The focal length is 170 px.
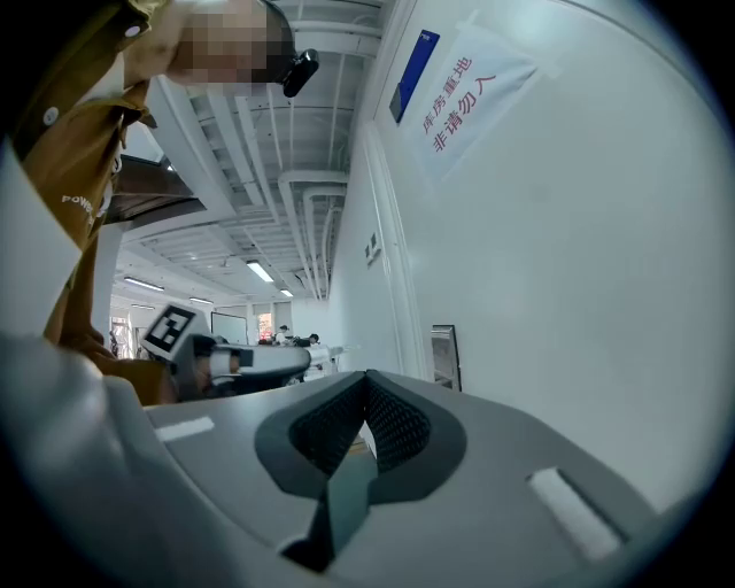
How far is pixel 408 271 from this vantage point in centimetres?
46.4

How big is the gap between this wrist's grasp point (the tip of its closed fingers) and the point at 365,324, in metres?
0.89

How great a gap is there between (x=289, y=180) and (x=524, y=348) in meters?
1.44

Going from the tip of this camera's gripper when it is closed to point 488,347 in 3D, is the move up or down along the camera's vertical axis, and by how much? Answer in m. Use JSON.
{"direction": "down", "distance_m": 0.033}

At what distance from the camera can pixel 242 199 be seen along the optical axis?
4.582 ft

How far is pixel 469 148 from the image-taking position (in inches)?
8.29

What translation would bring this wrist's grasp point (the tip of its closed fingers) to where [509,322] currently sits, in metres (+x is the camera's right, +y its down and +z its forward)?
(0.198, -0.012, 0.091)

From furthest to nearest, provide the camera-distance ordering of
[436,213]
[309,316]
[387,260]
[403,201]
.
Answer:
[309,316] > [387,260] > [403,201] > [436,213]

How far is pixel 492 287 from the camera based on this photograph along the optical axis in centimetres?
22.3

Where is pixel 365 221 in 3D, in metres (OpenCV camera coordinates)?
(-0.015, -0.344, 0.804)

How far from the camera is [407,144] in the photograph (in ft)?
1.24

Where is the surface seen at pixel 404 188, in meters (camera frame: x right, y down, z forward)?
(0.099, -0.286, 0.434)

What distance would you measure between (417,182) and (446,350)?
0.39 metres

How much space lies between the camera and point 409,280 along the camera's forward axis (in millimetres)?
462

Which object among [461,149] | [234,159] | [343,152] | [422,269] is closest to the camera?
[461,149]

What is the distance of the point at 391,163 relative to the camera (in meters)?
0.49

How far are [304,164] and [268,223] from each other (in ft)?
2.38

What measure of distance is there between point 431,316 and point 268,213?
1.90m

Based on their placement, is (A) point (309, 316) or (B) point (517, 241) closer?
(B) point (517, 241)

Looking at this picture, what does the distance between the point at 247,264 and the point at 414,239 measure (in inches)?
112.23

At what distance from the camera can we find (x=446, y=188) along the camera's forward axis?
0.936 feet

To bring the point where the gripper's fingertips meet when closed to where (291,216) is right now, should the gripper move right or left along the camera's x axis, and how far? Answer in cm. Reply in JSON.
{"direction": "left", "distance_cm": 71.9}

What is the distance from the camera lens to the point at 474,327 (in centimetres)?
26.0

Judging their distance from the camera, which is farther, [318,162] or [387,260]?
[318,162]

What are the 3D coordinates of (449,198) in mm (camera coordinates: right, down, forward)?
(150, -174, 282)

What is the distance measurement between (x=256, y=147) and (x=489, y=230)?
130.7 cm

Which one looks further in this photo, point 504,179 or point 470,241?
point 470,241
